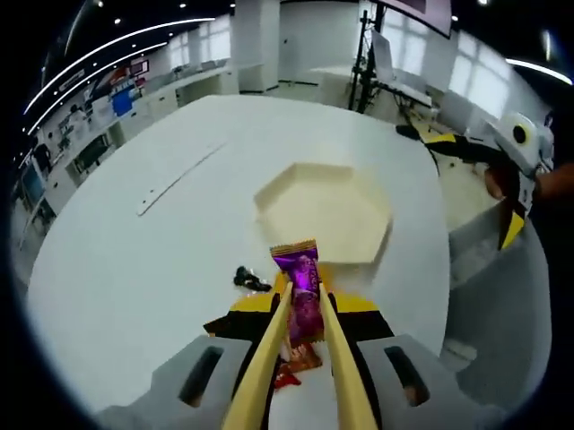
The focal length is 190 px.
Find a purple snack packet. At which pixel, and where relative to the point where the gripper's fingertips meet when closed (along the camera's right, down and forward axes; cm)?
[302,287], offset (0.3, 0.4, 0.7)

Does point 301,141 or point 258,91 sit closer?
point 301,141

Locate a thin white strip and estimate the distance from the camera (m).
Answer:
(179, 179), 0.366 m

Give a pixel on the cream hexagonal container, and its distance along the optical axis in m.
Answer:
(332, 215), 0.308 m

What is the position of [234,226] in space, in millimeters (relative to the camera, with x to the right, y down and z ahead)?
(-108, 23, 291)

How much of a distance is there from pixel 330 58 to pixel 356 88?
9.348 feet

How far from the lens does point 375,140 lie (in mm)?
513

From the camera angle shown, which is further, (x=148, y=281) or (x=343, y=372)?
(x=148, y=281)

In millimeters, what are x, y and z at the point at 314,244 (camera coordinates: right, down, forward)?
(10, 26, 154)

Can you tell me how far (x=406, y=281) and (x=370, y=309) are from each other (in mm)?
204

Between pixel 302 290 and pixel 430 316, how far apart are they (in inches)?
8.53

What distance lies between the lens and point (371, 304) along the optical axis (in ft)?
0.276

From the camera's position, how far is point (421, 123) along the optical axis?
9.025 ft

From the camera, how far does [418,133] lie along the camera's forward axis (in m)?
0.548

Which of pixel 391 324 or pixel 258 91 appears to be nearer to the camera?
pixel 391 324

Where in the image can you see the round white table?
[134, 269]

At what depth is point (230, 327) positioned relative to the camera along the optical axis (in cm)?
6.7

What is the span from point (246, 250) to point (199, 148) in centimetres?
36.6

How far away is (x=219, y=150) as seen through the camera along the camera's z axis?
1.458 feet

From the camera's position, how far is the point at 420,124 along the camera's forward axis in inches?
104.63

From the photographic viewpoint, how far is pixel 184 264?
0.783 ft
